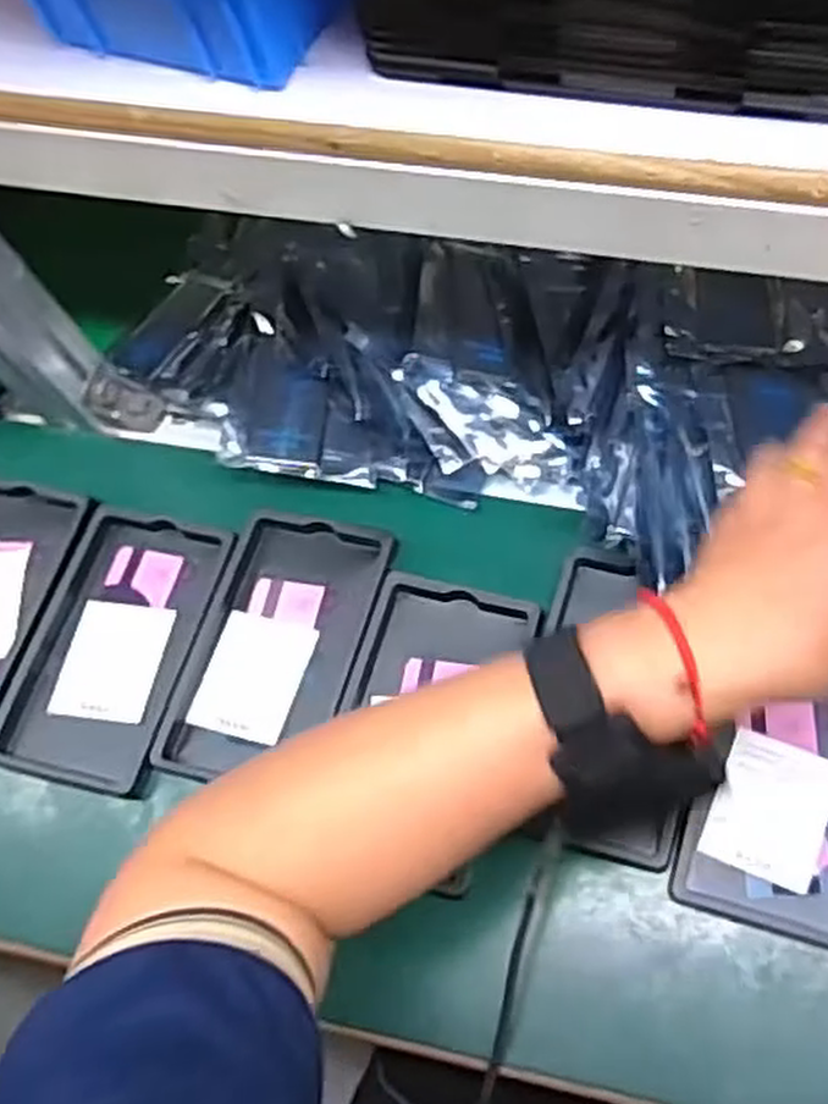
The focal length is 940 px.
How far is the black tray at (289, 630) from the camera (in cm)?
54.1
